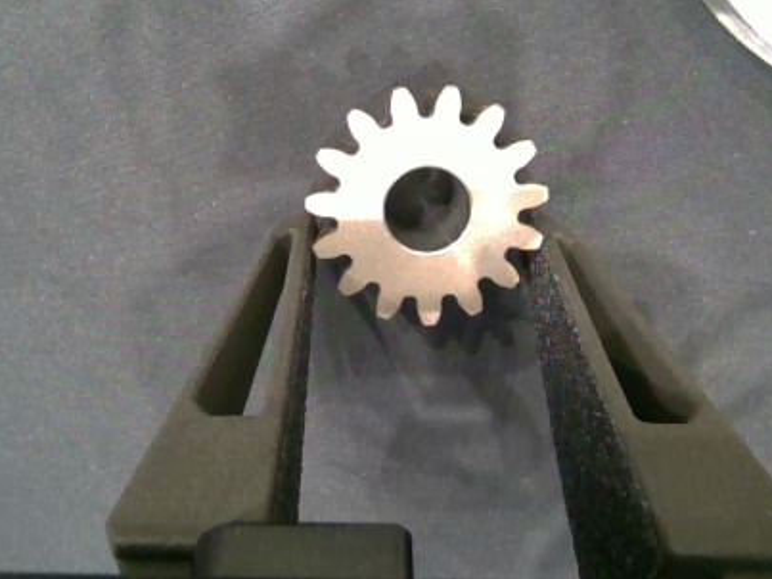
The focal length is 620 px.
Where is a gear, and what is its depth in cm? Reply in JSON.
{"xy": [428, 144], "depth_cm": 11.5}
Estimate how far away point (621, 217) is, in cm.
13.5
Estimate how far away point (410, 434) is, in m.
0.146
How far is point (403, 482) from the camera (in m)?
0.149
